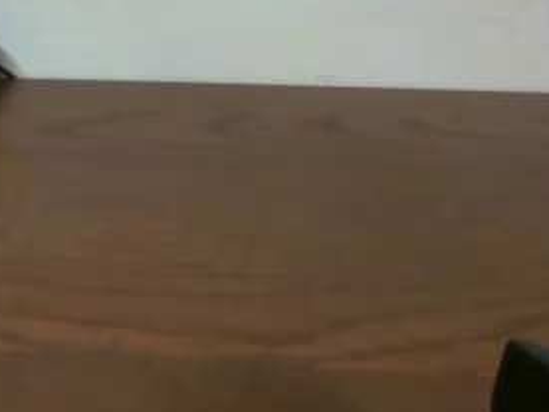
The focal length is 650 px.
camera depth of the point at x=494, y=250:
41.3 cm
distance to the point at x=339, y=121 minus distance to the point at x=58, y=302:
20.8 cm
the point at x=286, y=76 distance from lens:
60.1 cm
